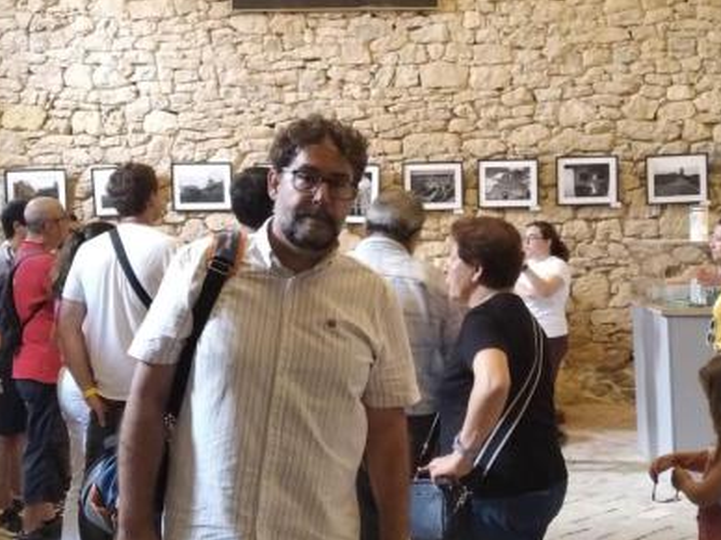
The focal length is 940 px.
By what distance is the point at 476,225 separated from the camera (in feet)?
8.97

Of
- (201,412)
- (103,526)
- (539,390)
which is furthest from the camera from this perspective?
(539,390)

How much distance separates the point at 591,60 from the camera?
8646mm

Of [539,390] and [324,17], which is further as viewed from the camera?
[324,17]

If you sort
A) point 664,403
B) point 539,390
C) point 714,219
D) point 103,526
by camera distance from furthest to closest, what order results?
point 714,219 → point 664,403 → point 539,390 → point 103,526

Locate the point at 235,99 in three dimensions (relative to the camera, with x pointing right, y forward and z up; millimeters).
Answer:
(-1185, 8841, 1617)

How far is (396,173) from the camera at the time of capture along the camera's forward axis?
28.9 ft

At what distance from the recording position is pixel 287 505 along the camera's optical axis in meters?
1.82

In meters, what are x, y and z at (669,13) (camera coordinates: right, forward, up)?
(2.86, 8.58, 2.37)

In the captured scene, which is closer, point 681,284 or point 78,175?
point 681,284

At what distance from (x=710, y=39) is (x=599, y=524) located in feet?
17.7

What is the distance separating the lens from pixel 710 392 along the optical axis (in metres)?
2.82

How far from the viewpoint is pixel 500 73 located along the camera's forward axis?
8.73m

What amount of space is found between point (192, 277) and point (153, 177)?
65.4 inches

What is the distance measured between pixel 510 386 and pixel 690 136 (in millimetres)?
6725

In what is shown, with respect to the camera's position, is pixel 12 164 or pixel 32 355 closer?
pixel 32 355

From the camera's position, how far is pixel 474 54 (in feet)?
28.6

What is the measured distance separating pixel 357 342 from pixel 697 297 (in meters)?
4.68

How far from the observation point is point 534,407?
8.58 feet

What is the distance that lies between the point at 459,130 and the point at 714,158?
2341mm

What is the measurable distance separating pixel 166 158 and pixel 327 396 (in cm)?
733

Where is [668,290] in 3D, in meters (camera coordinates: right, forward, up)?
(2.17, 6.58, -0.14)

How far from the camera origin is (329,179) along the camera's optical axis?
1.87 m
